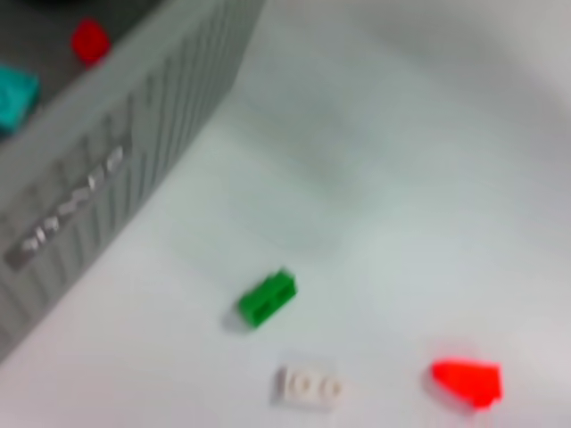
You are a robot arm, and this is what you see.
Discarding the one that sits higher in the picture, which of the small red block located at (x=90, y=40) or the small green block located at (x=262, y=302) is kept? the small green block
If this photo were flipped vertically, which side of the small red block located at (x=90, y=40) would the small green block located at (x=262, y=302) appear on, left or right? right
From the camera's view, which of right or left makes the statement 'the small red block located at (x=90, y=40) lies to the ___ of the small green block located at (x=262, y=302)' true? left
